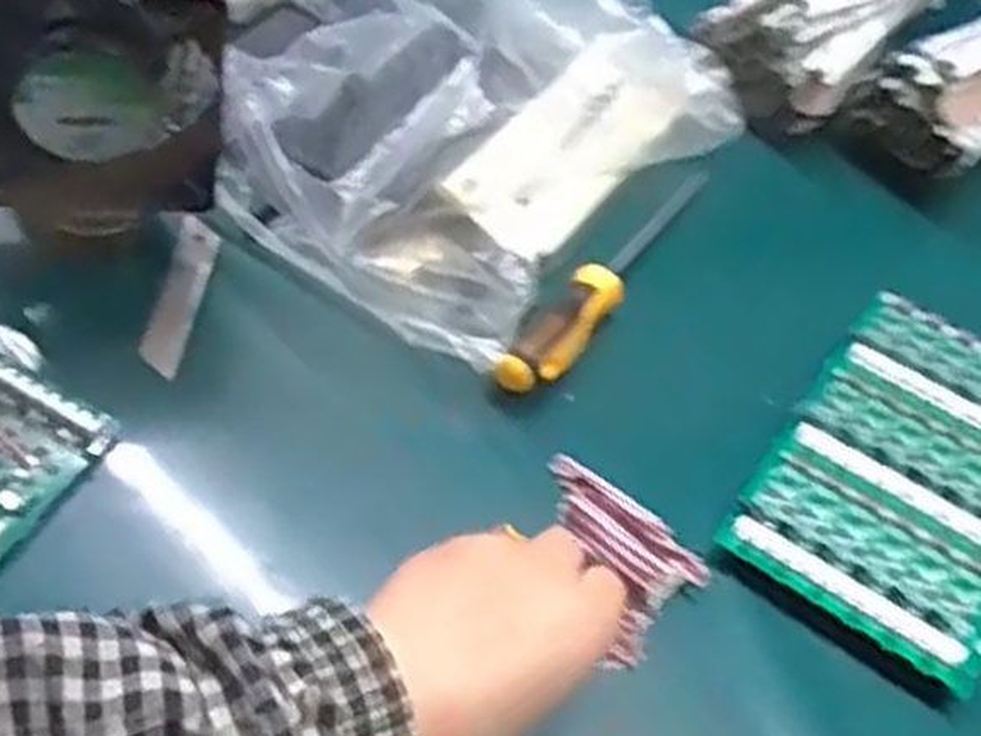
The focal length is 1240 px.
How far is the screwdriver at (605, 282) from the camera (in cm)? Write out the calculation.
Edges: (703, 171), (505, 394)
True span across the line of sight ≈ 14.8 cm
Span in the image = √((703 - 505)² + (394 - 171)²) = 298 px
Depth = focal length × true span / span in the image = 1240 × 14.8 / 298 = 61.6 cm
